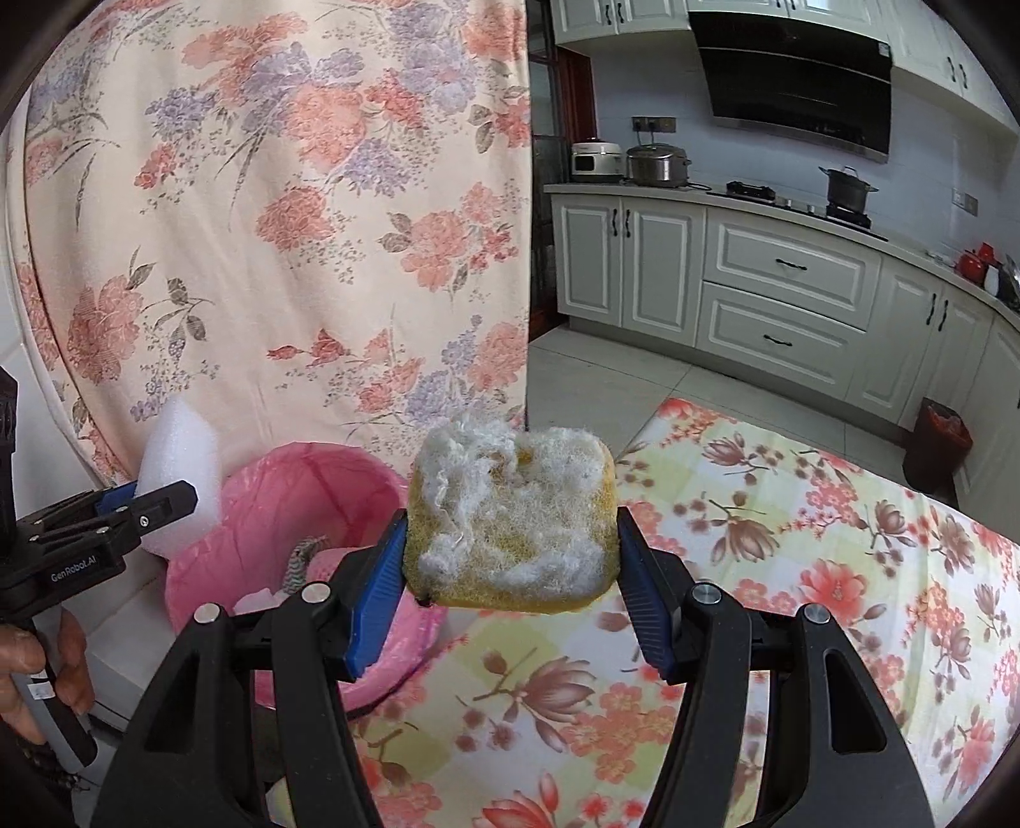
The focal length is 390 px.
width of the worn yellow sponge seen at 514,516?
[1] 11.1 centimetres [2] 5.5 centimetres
2
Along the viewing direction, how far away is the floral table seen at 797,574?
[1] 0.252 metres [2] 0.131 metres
1
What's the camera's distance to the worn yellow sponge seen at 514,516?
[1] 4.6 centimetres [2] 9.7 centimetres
2
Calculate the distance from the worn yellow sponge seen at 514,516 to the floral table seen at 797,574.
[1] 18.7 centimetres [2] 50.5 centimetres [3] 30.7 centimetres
3
